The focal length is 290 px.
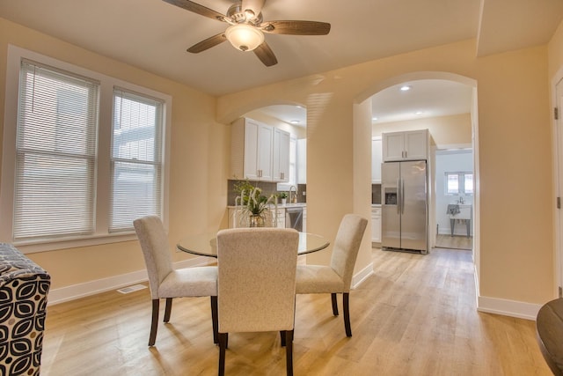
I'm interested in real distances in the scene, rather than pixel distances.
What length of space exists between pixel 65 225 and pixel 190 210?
1.55 m

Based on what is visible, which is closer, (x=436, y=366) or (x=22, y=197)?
(x=436, y=366)

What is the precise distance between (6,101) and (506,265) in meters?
4.83

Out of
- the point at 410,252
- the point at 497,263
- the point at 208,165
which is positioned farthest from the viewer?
the point at 410,252

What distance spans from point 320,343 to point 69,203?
2.86 metres

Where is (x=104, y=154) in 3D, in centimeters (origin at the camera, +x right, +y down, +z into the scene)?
(-202, -38, 326)

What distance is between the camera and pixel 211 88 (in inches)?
169

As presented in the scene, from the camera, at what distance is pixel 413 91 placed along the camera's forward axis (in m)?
4.44

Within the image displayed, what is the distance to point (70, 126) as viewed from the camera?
3018 millimetres

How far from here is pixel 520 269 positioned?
103 inches

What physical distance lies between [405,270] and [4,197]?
15.5 feet

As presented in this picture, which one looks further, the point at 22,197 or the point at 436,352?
the point at 22,197

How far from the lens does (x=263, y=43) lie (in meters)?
2.32

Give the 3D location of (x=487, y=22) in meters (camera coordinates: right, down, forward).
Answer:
(1.63, -1.30, 2.26)

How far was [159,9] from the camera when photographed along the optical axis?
241cm

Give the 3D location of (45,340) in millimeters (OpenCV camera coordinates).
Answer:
(-1775, 1144, 2150)

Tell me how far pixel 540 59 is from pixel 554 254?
1.73m

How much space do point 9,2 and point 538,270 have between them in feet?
16.6

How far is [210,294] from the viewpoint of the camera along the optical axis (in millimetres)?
2090

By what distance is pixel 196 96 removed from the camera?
4.35 m

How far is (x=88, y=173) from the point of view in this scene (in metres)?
3.16

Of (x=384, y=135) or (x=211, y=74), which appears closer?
(x=211, y=74)

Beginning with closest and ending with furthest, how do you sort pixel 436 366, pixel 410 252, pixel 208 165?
pixel 436 366 < pixel 208 165 < pixel 410 252
